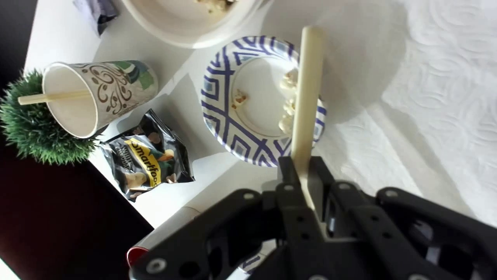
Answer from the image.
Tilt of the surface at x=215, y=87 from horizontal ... 61°
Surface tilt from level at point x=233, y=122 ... 57°
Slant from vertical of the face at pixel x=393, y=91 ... 90°
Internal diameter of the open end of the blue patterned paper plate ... 0.13 meters
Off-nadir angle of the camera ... 35°
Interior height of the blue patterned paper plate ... 0.04 meters
